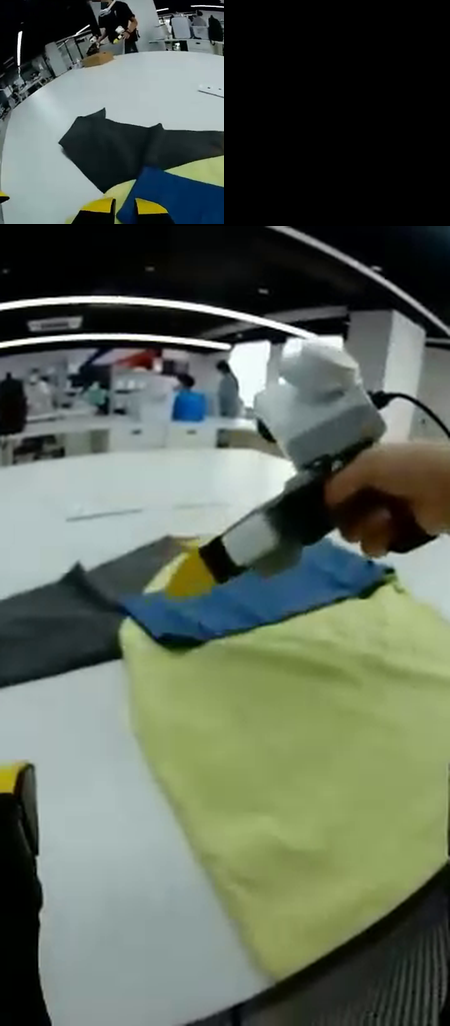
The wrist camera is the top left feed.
What is the distance between the camera and the table @ (168, 79) in inches? Digits only.
16.5
Depth of the cardboard box @ (98, 58) from the viewer in inches? Digits only.
40.7
Is the spot at (44, 178) nearer the camera than the spot at (96, 64), or is it the reverse?
spot at (44, 178)
The spot at (76, 115) closer than the spot at (117, 79)?
Yes
How far does the spot at (173, 33) lie from the point of view of this shot in inches? Digits only.
71.5
Of the two, the spot at (50, 99) and the spot at (28, 82), which is closest to the camera?
spot at (50, 99)
distance the cardboard box @ (98, 58) and the table @ (168, 79)
In inches, please. Digits only.
29.7
Distance of the spot at (96, 64) relative to the spot at (117, 79) in inches? Digits only.
24.2
